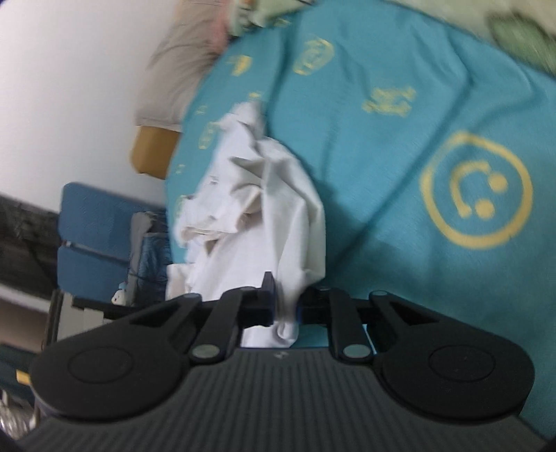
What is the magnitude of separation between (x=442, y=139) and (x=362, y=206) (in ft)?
0.264

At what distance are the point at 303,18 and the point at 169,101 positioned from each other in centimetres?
65.1

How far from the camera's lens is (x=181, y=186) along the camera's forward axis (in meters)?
0.697

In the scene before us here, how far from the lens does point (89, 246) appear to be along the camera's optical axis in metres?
1.160

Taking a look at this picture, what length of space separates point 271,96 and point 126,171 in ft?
3.497

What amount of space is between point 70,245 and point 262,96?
4.799 feet

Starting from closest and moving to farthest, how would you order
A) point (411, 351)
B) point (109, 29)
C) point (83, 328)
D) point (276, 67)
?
point (411, 351)
point (276, 67)
point (83, 328)
point (109, 29)

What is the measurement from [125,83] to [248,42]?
692 millimetres

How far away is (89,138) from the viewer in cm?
95.9

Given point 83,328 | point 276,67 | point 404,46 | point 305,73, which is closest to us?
point 404,46

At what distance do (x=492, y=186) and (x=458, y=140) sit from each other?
0.040m

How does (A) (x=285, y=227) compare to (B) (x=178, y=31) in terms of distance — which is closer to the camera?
(A) (x=285, y=227)

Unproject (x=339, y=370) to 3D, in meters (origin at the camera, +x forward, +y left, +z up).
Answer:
(0.051, -0.013, -0.036)

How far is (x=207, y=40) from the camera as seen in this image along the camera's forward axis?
78.4 cm

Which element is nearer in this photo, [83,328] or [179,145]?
[83,328]

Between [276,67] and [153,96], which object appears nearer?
[276,67]

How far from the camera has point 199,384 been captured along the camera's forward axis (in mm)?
45

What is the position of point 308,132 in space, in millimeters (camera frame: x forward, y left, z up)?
(290, -30, 97)

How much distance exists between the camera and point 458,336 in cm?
5.3

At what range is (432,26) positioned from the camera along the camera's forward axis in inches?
7.00

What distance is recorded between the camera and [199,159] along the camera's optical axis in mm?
611

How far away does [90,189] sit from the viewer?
106.8 centimetres

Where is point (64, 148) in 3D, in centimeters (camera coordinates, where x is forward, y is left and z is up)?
(91.3, 108.5, 33.5)
